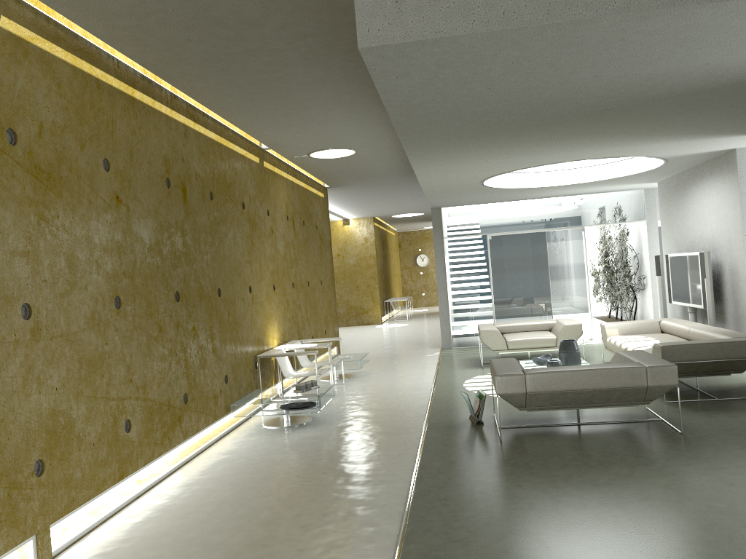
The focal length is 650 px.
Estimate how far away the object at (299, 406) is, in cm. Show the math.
Edge pixels: (285, 405), (313, 403)
Actual size ≈ 29.4 cm
Size in pixels = √((313 - 285)² + (405 - 403)²) = 28 px
Distance from the camera = focal length · actual size / size in pixels = 650 · 29.4 / 28 = 682.5 cm
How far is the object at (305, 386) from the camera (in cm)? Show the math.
Edge pixels: (295, 388), (317, 384)
Actual size ≈ 24.9 cm
Size in pixels = √((317 - 295)² + (388 - 384)²) = 22 px
Distance from the camera = focal length · actual size / size in pixels = 650 · 24.9 / 22 = 735.7 cm
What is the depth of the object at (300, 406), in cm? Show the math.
Edge pixels: (280, 407), (316, 404)
Actual size ≈ 38.0 cm
Size in pixels = √((316 - 280)² + (407 - 404)²) = 36 px
Distance from the camera = focal length · actual size / size in pixels = 650 · 38.0 / 36 = 686.1 cm
